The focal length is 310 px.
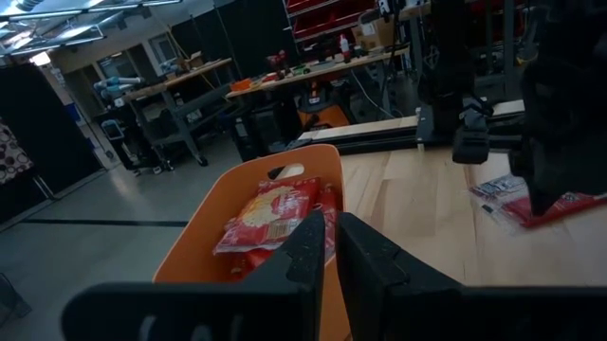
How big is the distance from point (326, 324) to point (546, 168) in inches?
9.63

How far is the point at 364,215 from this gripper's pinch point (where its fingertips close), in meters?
0.39

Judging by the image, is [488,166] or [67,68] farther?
[67,68]

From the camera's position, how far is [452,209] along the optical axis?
43.6 centimetres

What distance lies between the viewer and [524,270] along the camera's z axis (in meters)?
0.32

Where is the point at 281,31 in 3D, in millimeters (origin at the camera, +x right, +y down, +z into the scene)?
(-287, -1654, 3559)

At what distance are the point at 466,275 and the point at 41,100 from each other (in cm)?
485.8

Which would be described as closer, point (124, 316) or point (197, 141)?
point (124, 316)

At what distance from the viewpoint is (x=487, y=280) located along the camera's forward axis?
32.5cm

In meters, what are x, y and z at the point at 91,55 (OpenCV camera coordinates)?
(-3.189, -1.763, 4.518)

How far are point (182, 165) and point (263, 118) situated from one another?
134.8 cm

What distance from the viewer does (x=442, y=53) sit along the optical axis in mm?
505

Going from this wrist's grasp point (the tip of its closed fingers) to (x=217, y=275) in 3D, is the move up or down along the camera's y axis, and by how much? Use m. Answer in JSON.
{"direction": "down", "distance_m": 0.101}

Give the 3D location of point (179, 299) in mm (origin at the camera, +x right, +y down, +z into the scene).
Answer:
(-14, 14, 34)

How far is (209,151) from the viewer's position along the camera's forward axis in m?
3.79

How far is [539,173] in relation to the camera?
287mm

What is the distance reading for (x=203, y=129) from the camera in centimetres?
368.5

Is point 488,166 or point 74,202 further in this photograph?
point 74,202

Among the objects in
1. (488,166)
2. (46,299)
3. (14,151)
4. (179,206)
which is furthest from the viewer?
(14,151)

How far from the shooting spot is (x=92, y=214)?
10.296ft

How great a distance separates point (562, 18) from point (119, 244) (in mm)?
2807

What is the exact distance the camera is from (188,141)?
3410 mm

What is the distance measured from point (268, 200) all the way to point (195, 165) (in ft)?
10.82

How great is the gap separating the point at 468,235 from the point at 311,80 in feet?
8.55

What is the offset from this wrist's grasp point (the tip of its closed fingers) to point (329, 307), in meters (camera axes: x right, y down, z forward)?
(0.012, 0.104, 0.172)

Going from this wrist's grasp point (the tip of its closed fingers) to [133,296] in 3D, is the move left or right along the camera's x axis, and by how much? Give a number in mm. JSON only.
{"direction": "left", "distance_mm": 30}

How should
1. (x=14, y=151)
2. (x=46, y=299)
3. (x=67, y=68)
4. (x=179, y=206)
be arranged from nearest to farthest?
(x=46, y=299)
(x=179, y=206)
(x=14, y=151)
(x=67, y=68)
